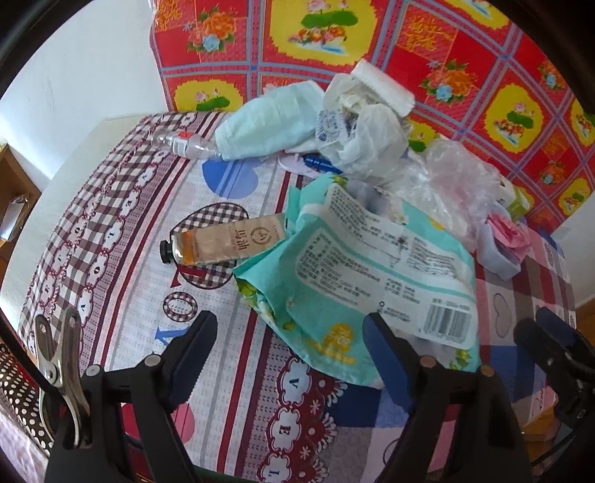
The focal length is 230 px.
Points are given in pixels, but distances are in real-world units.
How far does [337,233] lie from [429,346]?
0.11 meters

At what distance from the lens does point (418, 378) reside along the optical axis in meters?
0.06

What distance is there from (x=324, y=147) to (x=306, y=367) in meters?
0.20

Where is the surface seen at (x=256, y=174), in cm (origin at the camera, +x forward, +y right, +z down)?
(22.6, -3.3, -8.3)

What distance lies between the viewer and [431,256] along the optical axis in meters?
0.17

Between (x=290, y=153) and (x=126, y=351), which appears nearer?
(x=126, y=351)

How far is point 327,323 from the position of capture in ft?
0.49

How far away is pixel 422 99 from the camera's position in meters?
0.20

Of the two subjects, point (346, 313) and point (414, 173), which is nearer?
point (346, 313)

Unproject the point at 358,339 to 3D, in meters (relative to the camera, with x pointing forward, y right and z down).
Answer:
(0.150, 0.050, 0.061)

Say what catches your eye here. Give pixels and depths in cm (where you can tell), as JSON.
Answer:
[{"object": "black cap", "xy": [166, 252], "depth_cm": 16.2}, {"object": "teal wet-wipe pack", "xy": [372, 268], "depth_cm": 17.0}, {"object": "clear small bottle", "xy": [182, 143]}, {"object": "pale blue cloth", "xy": [268, 123], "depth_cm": 19.4}]

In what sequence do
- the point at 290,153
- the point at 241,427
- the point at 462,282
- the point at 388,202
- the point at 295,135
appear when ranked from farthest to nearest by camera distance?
the point at 290,153 → the point at 295,135 → the point at 388,202 → the point at 462,282 → the point at 241,427

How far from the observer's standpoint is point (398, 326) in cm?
15.3

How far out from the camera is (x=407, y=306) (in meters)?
0.16

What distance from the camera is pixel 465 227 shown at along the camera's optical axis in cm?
20.6

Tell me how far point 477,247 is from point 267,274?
26.3 centimetres

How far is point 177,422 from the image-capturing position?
0.394 ft

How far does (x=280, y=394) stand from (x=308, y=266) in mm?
94
